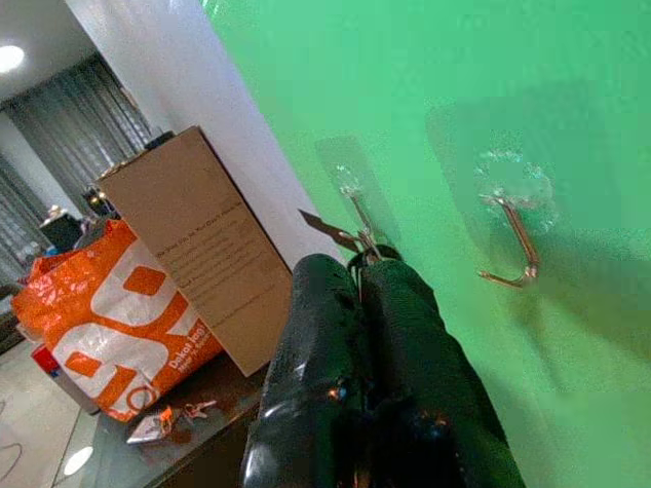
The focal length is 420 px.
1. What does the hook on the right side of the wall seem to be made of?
The hook seems to be made of metal, on a clear plastic-looking mount.
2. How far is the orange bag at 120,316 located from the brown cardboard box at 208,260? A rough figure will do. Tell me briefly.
Looks like 23 cm.
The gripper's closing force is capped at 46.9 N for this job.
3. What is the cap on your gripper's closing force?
My closing force is capped at 46.9 N.
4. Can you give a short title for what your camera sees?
Gripper near wall hooks
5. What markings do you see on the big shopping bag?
It has large, bold white shapes and some white lettering on it.
